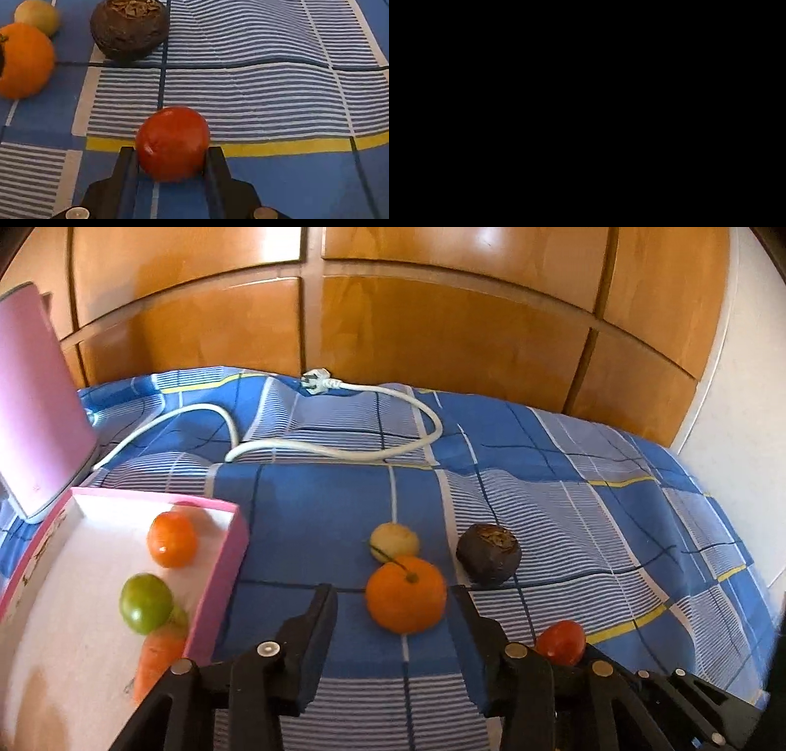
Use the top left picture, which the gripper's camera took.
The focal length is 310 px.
how wide would u say the red tomato at (x=173, y=143) is
(in centimeters) Return JSON.
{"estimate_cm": 2.8}
